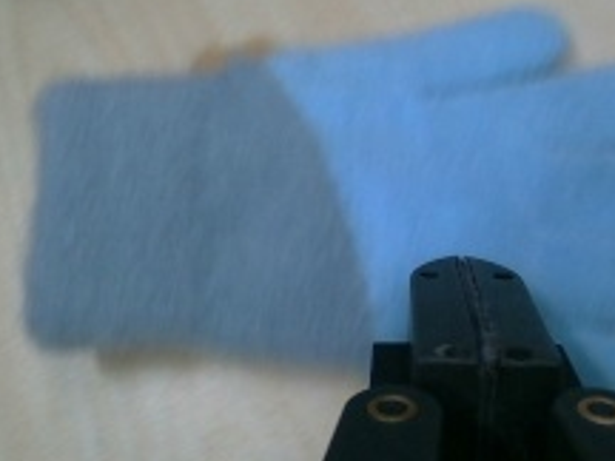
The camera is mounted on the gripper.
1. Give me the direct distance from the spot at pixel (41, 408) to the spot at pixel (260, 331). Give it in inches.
1.8 in
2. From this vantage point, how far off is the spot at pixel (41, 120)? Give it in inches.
6.0 in
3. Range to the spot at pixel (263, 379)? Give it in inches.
4.7 in
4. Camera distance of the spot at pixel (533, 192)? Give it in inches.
4.5 in
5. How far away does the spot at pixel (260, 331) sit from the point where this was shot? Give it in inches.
4.8 in
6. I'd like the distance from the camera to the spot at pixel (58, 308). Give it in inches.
5.3 in
